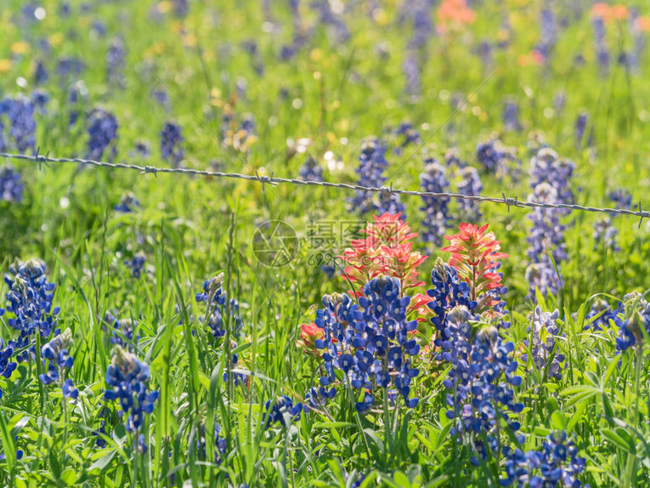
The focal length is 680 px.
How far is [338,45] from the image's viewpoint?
8188mm

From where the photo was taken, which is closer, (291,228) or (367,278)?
(367,278)

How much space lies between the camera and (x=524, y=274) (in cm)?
331

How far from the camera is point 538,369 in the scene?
2106mm

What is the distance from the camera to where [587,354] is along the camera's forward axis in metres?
2.12

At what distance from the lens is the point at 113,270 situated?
3099 mm

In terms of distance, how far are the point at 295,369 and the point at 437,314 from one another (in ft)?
1.62

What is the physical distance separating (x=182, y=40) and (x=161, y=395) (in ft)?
24.3

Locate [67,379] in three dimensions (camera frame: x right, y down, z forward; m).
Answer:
(-0.74, 0.39, 1.94)

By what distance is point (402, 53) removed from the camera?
8.41 meters

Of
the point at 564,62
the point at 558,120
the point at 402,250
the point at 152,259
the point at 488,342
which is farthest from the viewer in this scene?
the point at 564,62

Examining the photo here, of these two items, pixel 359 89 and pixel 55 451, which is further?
pixel 359 89

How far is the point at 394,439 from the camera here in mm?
1818

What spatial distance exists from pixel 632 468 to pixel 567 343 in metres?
0.49

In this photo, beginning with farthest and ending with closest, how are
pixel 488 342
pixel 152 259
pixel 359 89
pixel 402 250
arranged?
1. pixel 359 89
2. pixel 152 259
3. pixel 402 250
4. pixel 488 342

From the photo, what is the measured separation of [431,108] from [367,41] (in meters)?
2.84

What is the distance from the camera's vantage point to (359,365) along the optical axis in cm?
185

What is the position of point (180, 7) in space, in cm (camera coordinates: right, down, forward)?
(-188, -308, 884)

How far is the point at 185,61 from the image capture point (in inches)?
304

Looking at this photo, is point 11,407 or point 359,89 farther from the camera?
point 359,89

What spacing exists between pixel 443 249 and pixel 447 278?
0.10 m

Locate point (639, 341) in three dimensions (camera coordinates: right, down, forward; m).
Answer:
(0.82, 0.25, 1.78)

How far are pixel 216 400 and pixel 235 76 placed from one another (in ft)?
19.3
